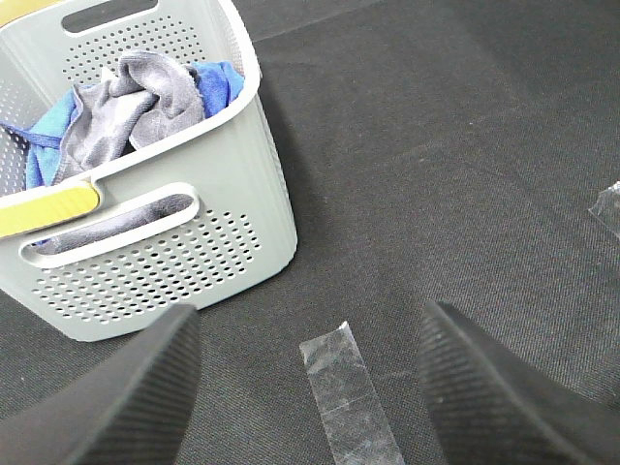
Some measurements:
Operator: Tell me the distance between the camera and the towel located at (122, 106). Measure in millimetres.
Robot: 478
Operator: The blue cloth located at (218, 82) or the grey perforated basket located at (247, 184), which one's closer?
Robot: grey perforated basket
Operator: Give the range difference of the spot at pixel (388, 118) relative to the spot at pixel (46, 438). Measure in millimetres.
Robot: 495
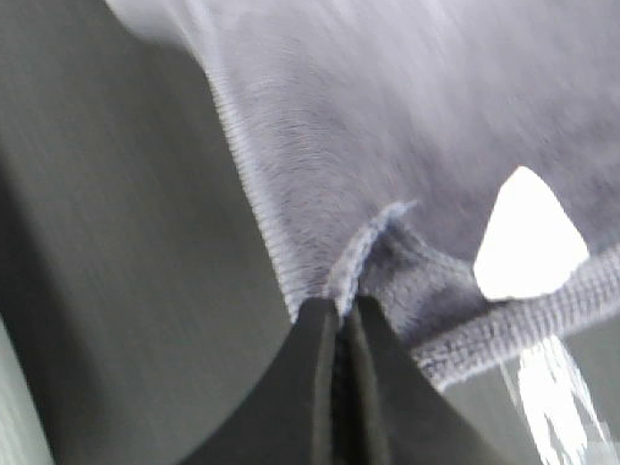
Operator: Tell me the distance between the camera and the spot at pixel (245, 235). Measure in millimetres.
Robot: 356
Operator: The spot at pixel (380, 464) or the spot at pixel (64, 109), which one's closer?
Robot: spot at pixel (380, 464)
